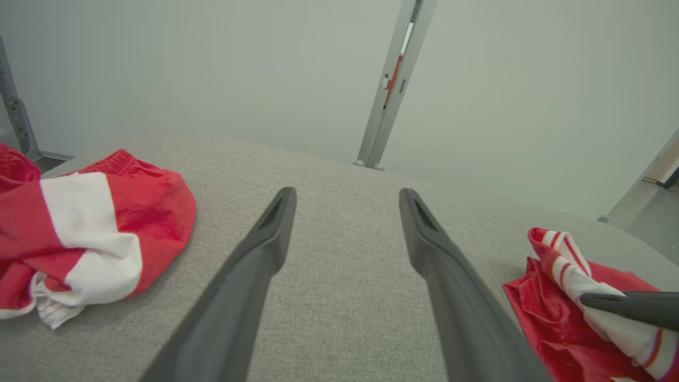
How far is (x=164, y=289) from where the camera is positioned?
195 mm

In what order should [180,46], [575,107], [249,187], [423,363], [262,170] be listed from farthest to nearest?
[575,107]
[180,46]
[262,170]
[249,187]
[423,363]

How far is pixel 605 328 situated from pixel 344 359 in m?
0.211

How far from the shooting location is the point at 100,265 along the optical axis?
16.2cm

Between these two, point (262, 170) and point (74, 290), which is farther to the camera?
point (262, 170)

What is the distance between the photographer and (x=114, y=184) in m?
0.195

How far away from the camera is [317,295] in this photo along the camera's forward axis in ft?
0.722

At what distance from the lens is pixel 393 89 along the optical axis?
0.707m

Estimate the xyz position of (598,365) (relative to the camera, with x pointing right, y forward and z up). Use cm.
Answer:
(20.1, 18.7, -14.2)

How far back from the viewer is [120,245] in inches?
6.92

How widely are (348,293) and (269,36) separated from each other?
63.8cm

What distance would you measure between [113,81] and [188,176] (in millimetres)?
597

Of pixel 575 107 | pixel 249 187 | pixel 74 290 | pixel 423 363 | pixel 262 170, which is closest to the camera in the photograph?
pixel 74 290

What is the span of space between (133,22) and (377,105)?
2.106 feet

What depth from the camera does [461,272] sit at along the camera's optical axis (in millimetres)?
72

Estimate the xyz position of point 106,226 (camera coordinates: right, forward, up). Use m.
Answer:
(-0.168, 0.181, -0.031)

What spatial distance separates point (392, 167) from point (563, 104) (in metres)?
0.527

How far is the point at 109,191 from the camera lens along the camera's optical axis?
190 mm

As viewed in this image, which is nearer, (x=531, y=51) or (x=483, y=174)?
(x=531, y=51)

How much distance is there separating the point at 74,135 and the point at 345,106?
2.619ft

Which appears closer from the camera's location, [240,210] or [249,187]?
[240,210]

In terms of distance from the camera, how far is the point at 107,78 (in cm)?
65.8

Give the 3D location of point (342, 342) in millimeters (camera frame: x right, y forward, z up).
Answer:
(3, 194, -120)
